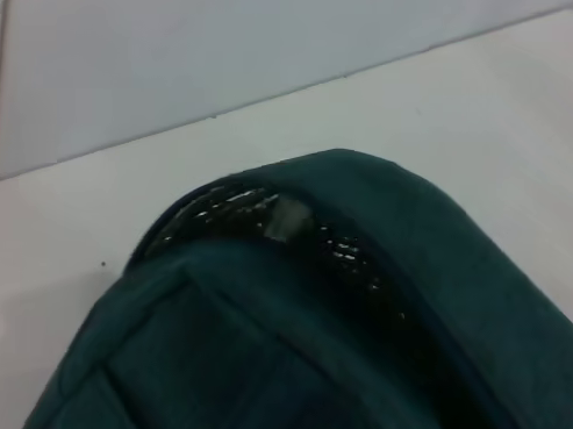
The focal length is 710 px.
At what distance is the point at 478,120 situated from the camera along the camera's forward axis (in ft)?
1.934

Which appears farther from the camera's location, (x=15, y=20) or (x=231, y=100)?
(x=231, y=100)

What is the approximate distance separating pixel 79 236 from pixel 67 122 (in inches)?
2.38

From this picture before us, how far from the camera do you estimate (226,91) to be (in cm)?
45.2

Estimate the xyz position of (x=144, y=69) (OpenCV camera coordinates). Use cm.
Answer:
(-7.5, -7.7, 37.7)

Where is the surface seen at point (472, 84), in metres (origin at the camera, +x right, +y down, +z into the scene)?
(0.160, -0.113, 0.619)

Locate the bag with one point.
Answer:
[292,381]

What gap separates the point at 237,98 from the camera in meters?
0.469

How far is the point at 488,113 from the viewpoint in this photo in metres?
0.602

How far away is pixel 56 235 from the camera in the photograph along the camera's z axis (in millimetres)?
371

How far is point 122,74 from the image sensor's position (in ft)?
1.209

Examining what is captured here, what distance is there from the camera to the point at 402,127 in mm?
544

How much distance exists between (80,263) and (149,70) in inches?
4.30

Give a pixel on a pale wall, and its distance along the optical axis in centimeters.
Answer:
(258, 21), 40.9 centimeters

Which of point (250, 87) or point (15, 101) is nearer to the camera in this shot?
point (15, 101)

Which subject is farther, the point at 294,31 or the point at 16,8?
the point at 294,31

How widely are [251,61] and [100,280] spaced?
0.552 feet

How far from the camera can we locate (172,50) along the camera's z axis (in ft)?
1.244

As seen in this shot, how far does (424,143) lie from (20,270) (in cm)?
31.6
